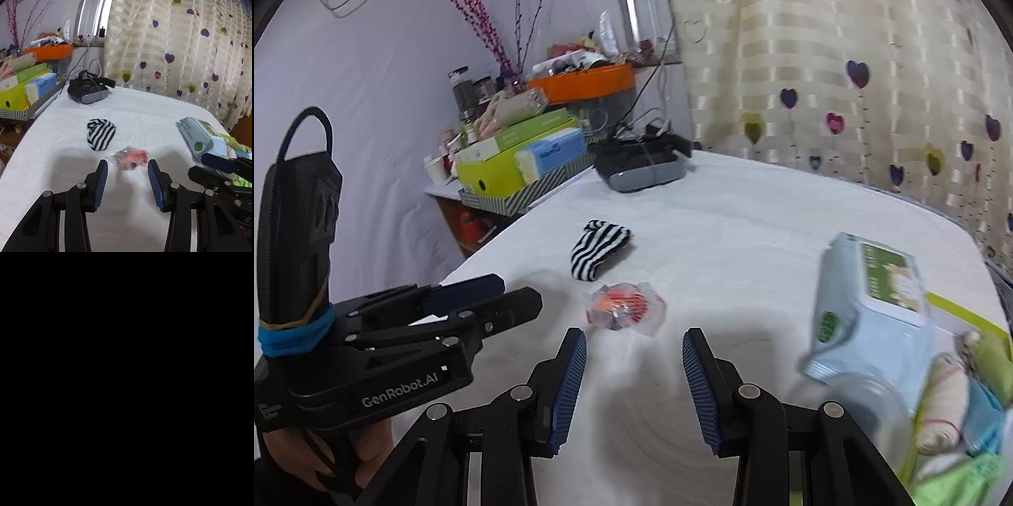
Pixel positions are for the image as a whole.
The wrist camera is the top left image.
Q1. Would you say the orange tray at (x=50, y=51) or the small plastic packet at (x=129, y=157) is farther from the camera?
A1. the orange tray

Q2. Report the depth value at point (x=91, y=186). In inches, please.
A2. 2.9 in

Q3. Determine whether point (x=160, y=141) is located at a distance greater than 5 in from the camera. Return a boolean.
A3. true

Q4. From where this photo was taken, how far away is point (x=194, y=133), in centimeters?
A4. 27.8 cm

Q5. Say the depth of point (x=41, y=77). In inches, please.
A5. 13.3 in

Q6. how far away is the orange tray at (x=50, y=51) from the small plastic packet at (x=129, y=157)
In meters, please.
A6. 0.621 m

